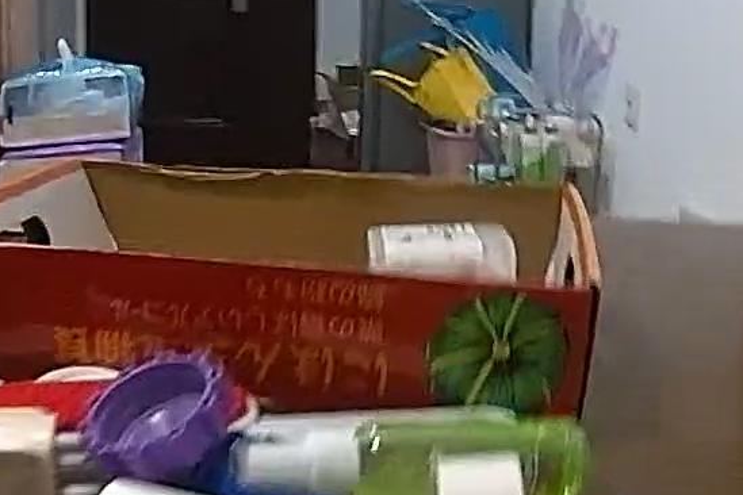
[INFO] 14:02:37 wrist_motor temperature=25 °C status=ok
Q: For the log: distance between the green bottle @ <548, 464> and the red cardboard box @ <244, 323>? Reply in plain English.
A: Roughly 0.15 meters.
Q: For my lab report, what is the width of the purple lid @ <159, 411>? Reply in plain English.
A: About 0.05 meters.
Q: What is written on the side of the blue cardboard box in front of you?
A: The box is red, with upside-down Japanese writing.
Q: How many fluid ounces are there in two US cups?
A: There are 16 US fluid ounces in two US cups.
Q: What's the range from the camera to the green bottle @ <548, 464>? Reply in plain English.
A: That's 0.35 meters.
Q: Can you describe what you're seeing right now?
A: An open box with upside-down writing and a green pumpkin-like picture stands behind a jumble of colourful plastic items, with a white cylindrical container inside it and a cluttered room beyond.
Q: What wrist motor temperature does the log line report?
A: The log line reports a wrist motor temperature of 25 °C.
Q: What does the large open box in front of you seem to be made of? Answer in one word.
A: Cardboard
